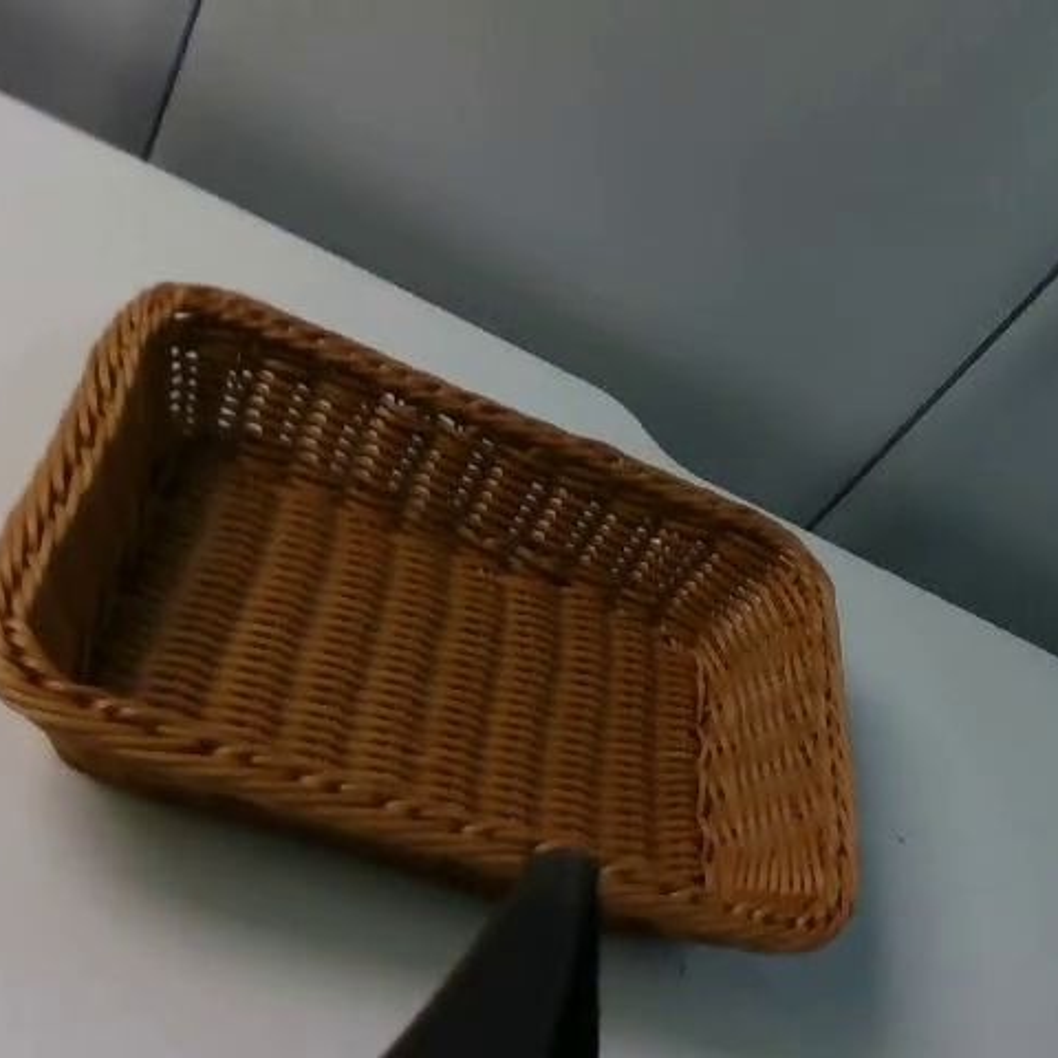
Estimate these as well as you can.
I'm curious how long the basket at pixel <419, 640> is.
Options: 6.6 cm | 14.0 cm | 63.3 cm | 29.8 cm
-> 29.8 cm
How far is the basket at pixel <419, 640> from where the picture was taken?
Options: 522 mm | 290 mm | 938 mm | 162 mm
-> 522 mm
